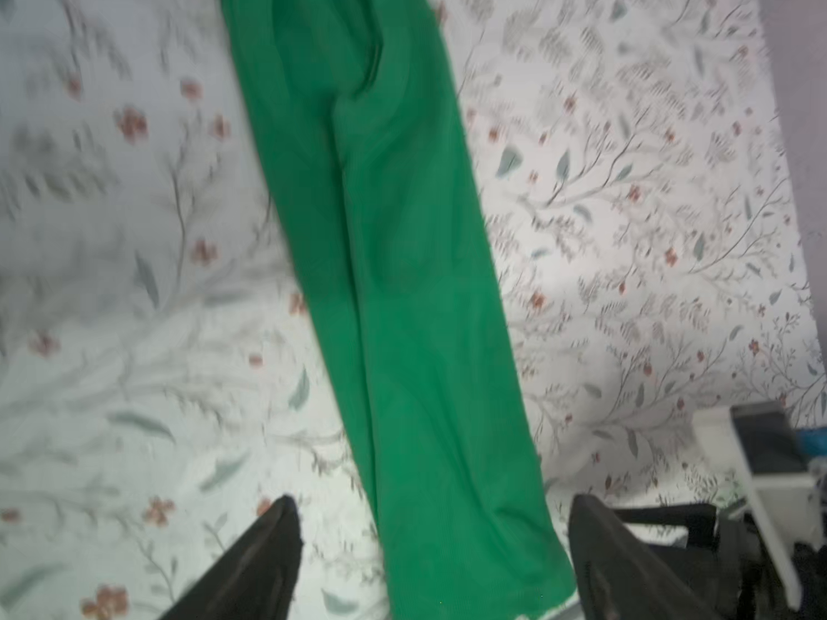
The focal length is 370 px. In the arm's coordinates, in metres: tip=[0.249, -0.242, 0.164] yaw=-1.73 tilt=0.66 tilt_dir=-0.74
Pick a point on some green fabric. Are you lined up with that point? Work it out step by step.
Green fabric: at (399, 263)
Where the gripper would land if lowered straight down: (339, 404)
Gap right in the image ≈ 0.042 m
Gap up in the image ≈ 0.091 m
Image right, in the arm's axes = (cos(yaw), sin(yaw)) = (cos(-1.73), sin(-1.73)) = (-0.159, -0.987)
Image up, in the arm's axes = (-sin(yaw), cos(yaw)) = (0.987, -0.159)
Move = gap right × image right + gap up × image up = 0.042 × (-0.159, -0.987) + 0.091 × (0.987, -0.159) = (0.083, -0.056) m
Goal = tip + move = (0.249, -0.242) + (0.083, -0.056) = (0.332, -0.298) m
Distance to move = √(0.083² + (-0.056)²) = 0.100 m
Lined up (within 0.02 m)? 0.100 ≥ 0.02, so no
